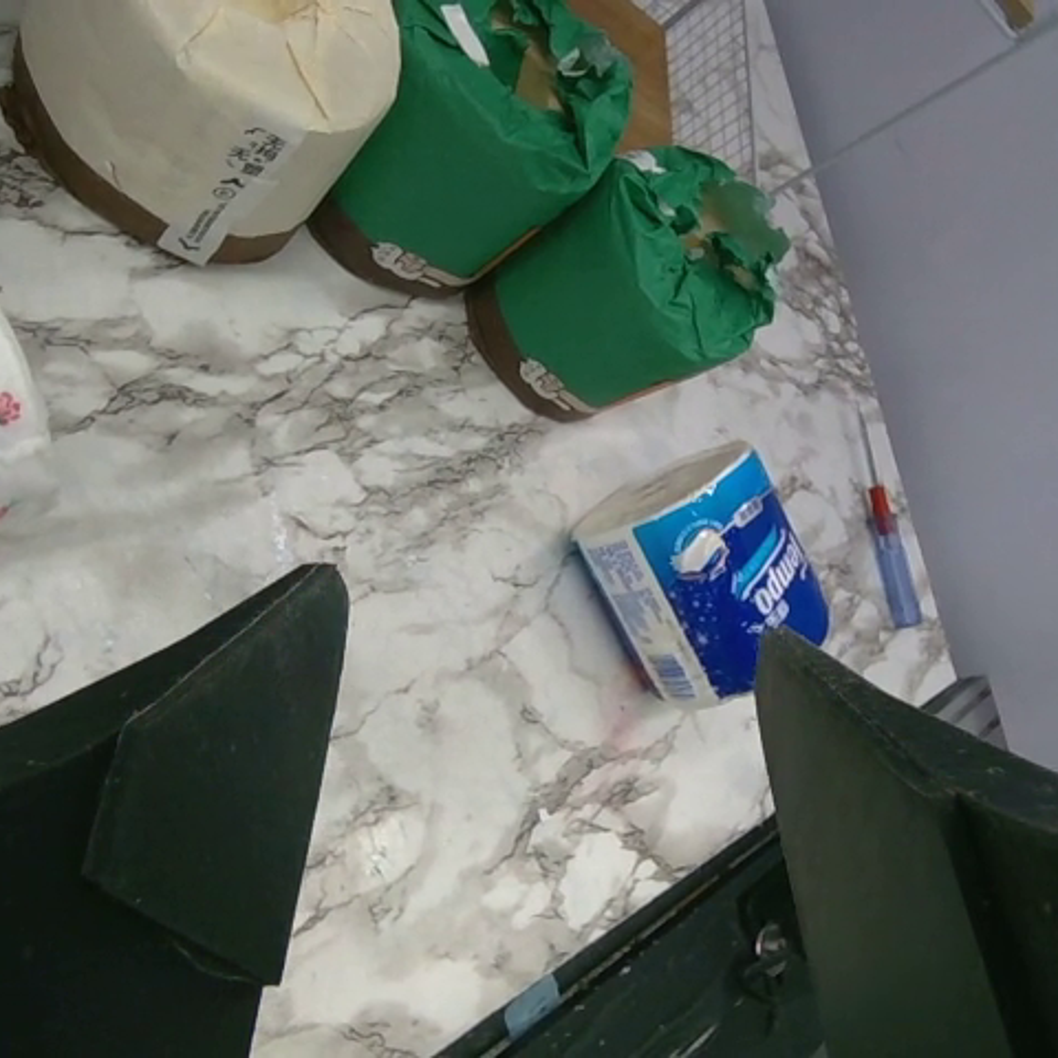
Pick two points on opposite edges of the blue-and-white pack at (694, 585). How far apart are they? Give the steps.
Physical span ≈ 10.4 cm
Endpoints: (617, 623), (794, 537)
Span in pixels = √((794 - 617)² + (623 - 537)²) = 197 px
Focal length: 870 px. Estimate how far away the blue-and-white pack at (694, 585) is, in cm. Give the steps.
Depth = focal length · physical span / span in pixels = 870 · 10.4 / 197 = 45.9 cm
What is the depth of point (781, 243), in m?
0.440
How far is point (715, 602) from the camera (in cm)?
43.2
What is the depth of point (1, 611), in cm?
30.3
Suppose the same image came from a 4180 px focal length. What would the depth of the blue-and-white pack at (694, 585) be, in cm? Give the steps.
Depth = focal length · physical span / span in pixels = 4180 · 10.4 / 197 = 220.7 cm
